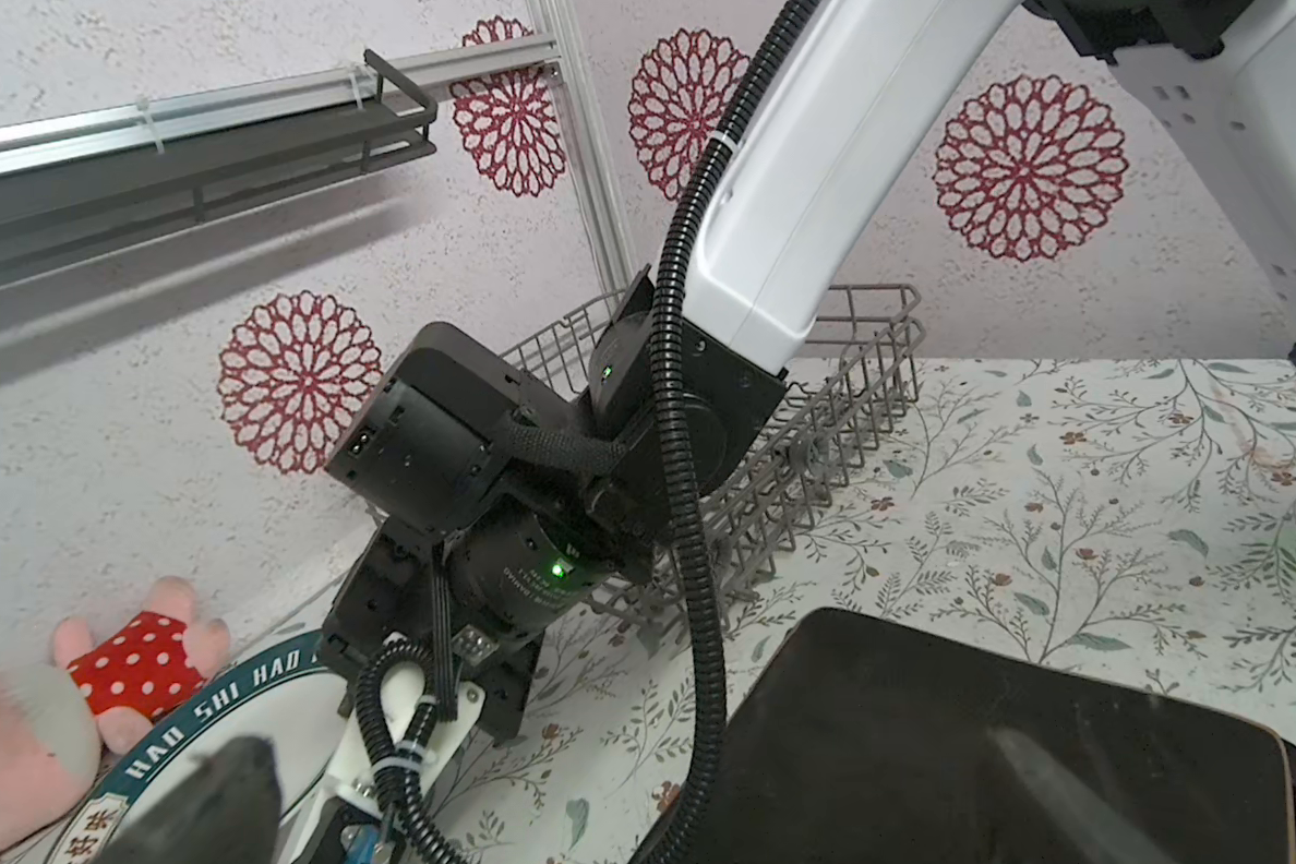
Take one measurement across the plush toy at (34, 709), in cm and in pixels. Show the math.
Real size ≈ 9.4 cm
Edges: (3, 673), (93, 778)
Size in the image = √((93 − 3)² + (778 − 673)²) = 138 px
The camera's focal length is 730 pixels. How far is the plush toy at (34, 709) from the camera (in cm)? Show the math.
Depth = focal length × real size ÷ size in the image = 730 × 9.4 ÷ 138 = 49.7 cm
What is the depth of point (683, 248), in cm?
27.1
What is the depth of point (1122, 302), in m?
0.713
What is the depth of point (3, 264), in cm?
48.9
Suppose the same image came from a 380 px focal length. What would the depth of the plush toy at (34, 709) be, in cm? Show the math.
Depth = focal length × real size ÷ size in the image = 380 × 9.4 ÷ 138 = 25.9 cm
